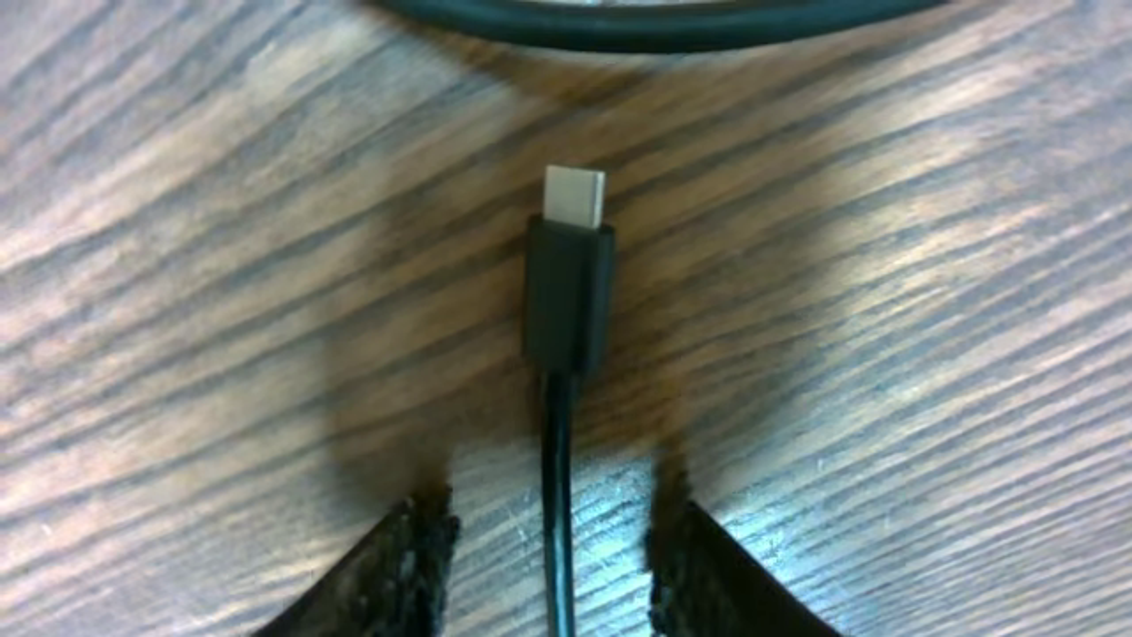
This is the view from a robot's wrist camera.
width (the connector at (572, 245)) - 12 mm
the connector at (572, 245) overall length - 29 mm
